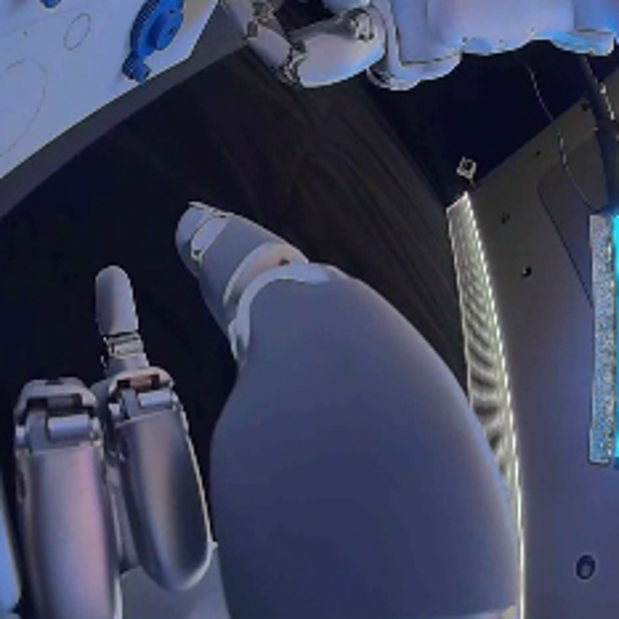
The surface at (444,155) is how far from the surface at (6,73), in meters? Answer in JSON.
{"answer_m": 3.348}
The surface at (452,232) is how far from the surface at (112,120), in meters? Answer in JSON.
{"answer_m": 3.086}
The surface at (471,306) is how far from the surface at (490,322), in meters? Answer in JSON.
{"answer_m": 0.188}
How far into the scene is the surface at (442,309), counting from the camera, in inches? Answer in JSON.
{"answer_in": 85.8}
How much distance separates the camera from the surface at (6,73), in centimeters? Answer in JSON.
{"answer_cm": 13.5}
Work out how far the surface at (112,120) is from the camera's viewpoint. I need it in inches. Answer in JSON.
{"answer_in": 15.2}
